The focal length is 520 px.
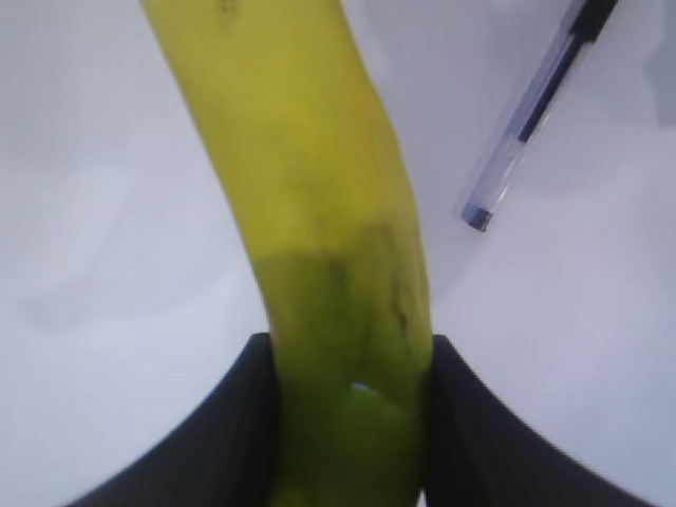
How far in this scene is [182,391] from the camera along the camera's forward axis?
0.231m

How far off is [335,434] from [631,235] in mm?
186

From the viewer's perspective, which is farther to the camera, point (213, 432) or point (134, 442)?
point (134, 442)

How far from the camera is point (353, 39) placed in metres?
0.201

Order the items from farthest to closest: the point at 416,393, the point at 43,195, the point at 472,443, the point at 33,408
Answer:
the point at 33,408 > the point at 43,195 > the point at 416,393 > the point at 472,443

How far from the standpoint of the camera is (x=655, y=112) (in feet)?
0.712

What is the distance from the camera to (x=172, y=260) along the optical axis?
21.7cm

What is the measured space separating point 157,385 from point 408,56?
0.174 meters

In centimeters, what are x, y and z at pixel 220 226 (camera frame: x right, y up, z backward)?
(-4.9, 0.4, -21.5)

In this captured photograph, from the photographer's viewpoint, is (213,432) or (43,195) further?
(43,195)

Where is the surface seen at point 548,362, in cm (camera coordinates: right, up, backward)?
(9.7, -5.8, -24.2)

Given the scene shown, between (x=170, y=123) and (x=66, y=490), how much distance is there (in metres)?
0.173

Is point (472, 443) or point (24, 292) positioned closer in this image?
point (472, 443)

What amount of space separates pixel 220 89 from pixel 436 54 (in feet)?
0.444

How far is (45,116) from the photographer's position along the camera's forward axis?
200 mm

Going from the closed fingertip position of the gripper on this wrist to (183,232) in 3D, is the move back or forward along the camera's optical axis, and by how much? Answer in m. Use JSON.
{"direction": "forward", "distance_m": 0.094}

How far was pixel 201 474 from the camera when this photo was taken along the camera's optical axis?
2.67 inches

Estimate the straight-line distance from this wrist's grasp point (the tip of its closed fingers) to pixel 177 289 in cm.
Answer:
12.2

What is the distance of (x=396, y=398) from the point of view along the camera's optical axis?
0.100m

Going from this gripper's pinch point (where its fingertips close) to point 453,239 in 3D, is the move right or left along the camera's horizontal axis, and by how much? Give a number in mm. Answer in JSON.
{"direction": "right", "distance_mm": 48}

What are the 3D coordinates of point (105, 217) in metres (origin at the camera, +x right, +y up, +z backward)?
(-0.094, 0.008, -0.211)

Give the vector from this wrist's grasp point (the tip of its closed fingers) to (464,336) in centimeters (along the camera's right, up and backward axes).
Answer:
(5.5, -1.3, -11.5)

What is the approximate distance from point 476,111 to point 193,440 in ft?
0.575

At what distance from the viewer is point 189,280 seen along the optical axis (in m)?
0.220

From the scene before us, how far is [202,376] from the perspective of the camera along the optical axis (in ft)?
0.755

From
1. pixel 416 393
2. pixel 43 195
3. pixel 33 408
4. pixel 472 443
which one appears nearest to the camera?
pixel 472 443

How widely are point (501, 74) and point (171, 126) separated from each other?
0.433 ft
